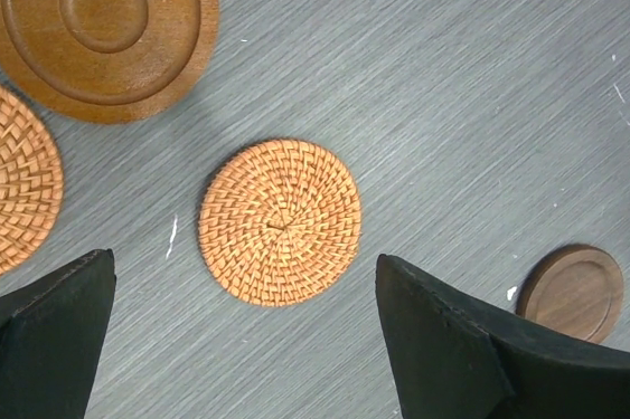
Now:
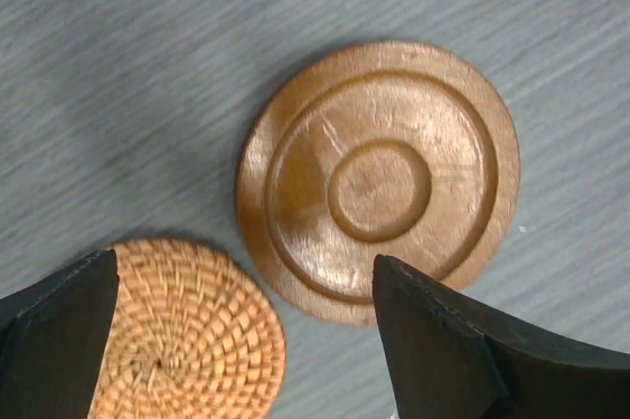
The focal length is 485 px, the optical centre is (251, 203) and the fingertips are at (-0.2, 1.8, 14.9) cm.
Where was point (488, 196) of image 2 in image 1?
[195, 6]
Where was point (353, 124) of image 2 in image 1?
out of view
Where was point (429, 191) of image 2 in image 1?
[147, 8]
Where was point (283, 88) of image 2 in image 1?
out of view
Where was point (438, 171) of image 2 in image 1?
out of view
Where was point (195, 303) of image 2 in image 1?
out of view
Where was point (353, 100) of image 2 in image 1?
out of view
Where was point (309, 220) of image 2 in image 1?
[50, 36]
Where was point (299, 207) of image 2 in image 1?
[38, 25]
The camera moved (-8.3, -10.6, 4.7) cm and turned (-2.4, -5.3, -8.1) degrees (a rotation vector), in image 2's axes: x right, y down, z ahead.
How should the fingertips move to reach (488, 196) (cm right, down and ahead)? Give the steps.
Match in image 1: (195, 6)
Lens distortion: small
Corrected for the turn = (195, 6) rotated by (2.4, 5.3, 8.1) degrees = (269, -20)
Shift in x = 269 - 488 = -219 px
Pixels from centre = 269 - 251 = 18 px
Depth = (focal length * move right - pixels from centre * move ahead) / shift = (485 * (-8.3) - 18 * 4.7) / (-219) = (-4025.5 - 84.6) / (-219) = -4110.1 / (-219) = 18.8 cm
Right of the camera = (x - centre x) * depth / focal length = (488 - 251) * 18.8 / 485 = 9.2 cm
Down from the camera = (y - centre y) * depth / focal length = (196 - 203) * 18.8 / 485 = -0.3 cm
From the fingertips = (right, down, depth) - fingertips = (9.2, -0.3, 18.8) - (-0.2, 1.8, 14.9) = (9.4, -2.1, 3.9) cm
If I closed now, would that point be between the fingertips? no
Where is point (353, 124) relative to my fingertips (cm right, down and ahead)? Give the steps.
Match in image 1: out of view, so can't triangulate
Depth by eye ~ 17.5 cm
Right of the camera = (x - centre x) * depth / focal length = (353 - 251) * 17.5 / 485 = 3.7 cm
Down from the camera = (y - centre y) * depth / focal length = (124 - 203) * 17.5 / 485 = -2.9 cm
From the fingertips = (right, down, depth) - fingertips = (3.7, -2.9, 17.5) - (-0.2, 1.8, 14.9) = (3.9, -4.7, 2.6) cm
If I closed now, would that point be between the fingertips? no
